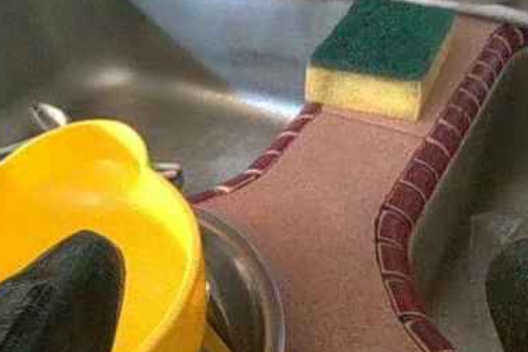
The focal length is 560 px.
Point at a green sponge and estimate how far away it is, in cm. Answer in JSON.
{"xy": [379, 60], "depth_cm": 30.4}
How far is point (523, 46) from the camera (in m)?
0.376
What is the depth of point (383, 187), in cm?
26.3
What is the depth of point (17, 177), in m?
0.191
